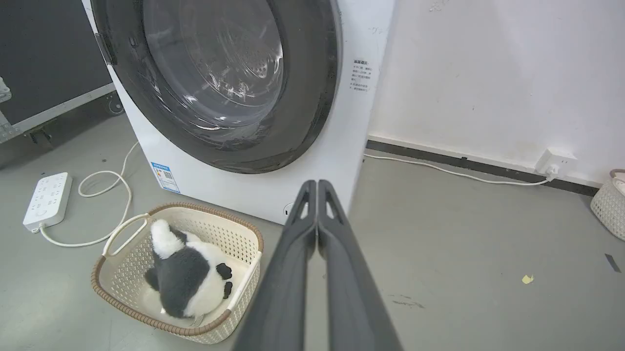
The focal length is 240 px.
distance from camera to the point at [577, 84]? 0.694 meters.
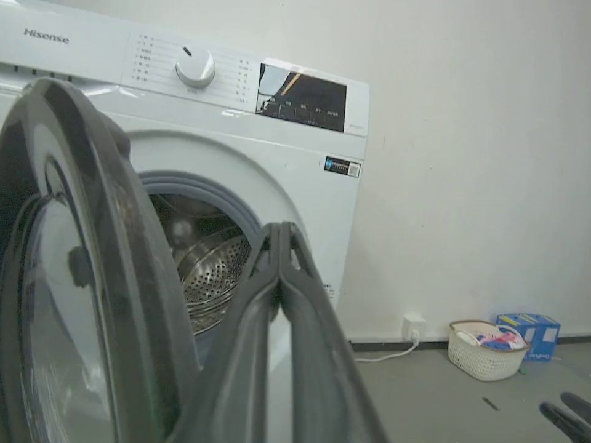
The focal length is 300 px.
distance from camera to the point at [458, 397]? 1.072 meters.
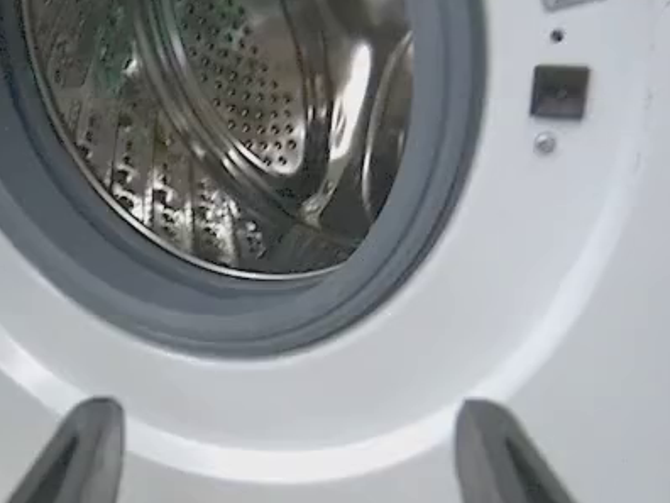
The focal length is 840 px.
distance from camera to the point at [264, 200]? 0.859 meters.
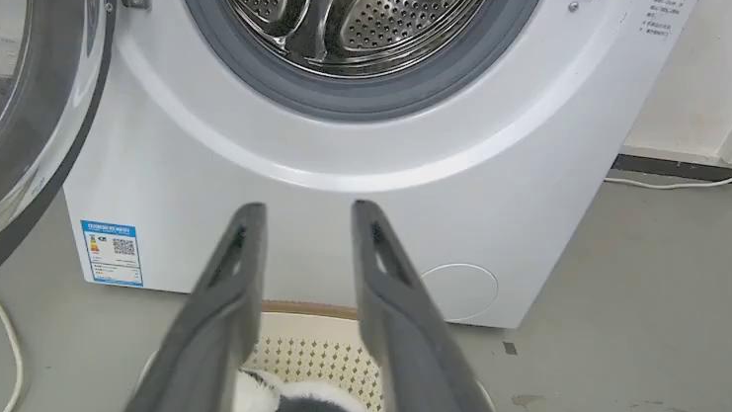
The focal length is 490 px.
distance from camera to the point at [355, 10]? 0.778 meters.
